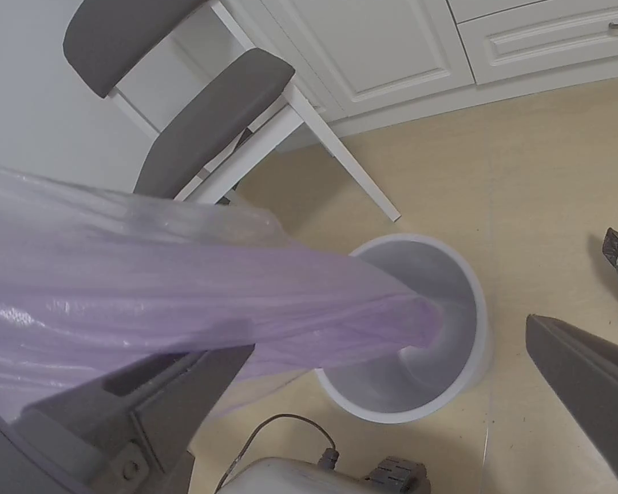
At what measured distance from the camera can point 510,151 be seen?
54.4cm

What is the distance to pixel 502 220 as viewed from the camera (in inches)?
20.00

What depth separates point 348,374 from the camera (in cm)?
40.2

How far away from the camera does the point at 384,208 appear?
2.127 ft

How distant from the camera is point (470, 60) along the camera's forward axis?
1.737 feet

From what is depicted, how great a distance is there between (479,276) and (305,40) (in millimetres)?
682

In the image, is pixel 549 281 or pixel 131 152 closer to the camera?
pixel 549 281

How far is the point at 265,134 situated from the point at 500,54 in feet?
1.834

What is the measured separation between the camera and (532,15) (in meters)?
0.366

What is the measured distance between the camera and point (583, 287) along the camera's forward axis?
1.205ft

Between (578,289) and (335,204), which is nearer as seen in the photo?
(578,289)

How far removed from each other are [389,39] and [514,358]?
71.0 cm

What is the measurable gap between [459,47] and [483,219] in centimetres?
40.2

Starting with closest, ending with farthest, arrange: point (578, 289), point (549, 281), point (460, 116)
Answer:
point (578, 289), point (549, 281), point (460, 116)

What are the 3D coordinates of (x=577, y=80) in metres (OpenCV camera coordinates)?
(0.645, -0.382, 0.450)

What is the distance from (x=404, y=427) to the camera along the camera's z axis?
490 millimetres

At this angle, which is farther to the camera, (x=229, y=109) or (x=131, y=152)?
(x=131, y=152)

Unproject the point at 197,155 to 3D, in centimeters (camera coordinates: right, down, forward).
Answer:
(-17.1, -12.7, 42.8)

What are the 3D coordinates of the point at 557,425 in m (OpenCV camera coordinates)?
(0.346, 0.301, 0.331)

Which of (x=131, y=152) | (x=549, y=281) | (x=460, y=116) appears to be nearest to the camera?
(x=549, y=281)

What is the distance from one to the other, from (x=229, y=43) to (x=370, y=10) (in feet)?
1.340

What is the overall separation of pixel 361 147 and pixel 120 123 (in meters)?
0.824

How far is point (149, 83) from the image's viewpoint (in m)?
0.953
